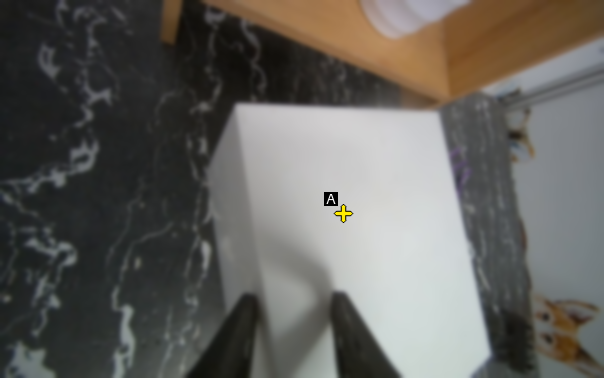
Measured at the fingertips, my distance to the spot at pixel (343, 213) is 5 centimetres.
